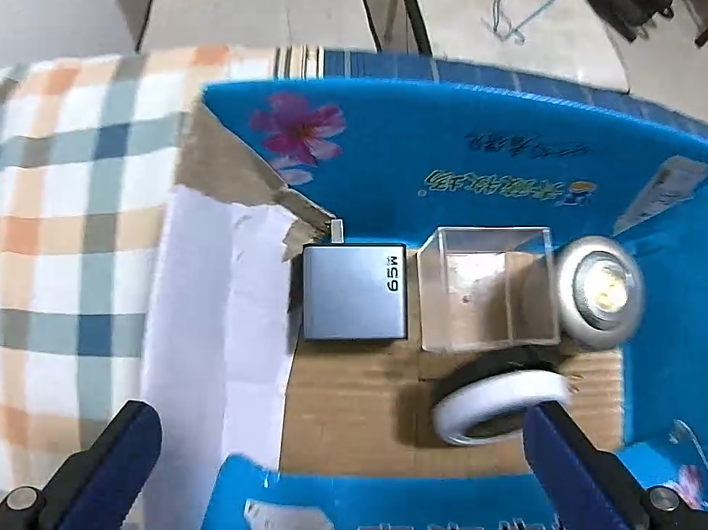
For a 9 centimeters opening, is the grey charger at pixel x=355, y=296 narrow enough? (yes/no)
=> yes
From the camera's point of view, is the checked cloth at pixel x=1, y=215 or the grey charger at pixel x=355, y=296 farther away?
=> The checked cloth lies farther out.
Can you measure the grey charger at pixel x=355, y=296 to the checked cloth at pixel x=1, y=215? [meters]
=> They're about 0.286 meters apart.
